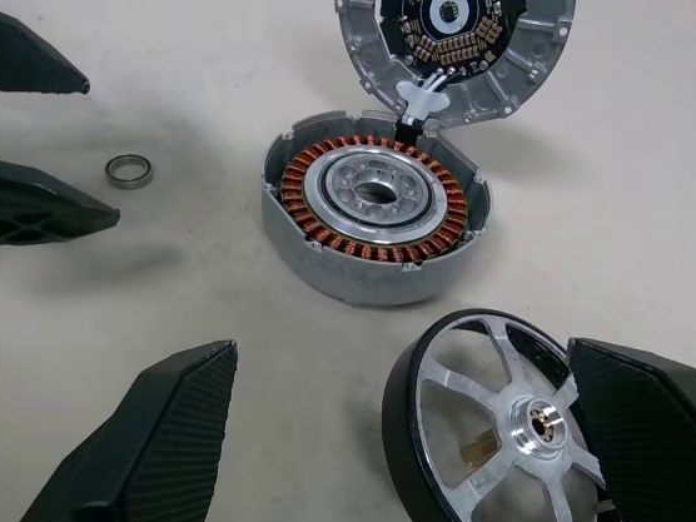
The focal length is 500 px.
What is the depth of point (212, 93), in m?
0.251
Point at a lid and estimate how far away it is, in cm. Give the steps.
Position in the image: (447, 63)
Opposite edges: (354, 65), (553, 65)
Size in the image = 553 - 354 = 199 px
True size: about 8.3 cm
Distance = focal length * true size / size in the image = 500 * 8.3 / 199 = 20.9 cm
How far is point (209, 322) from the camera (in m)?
0.175
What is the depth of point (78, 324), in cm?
16.6
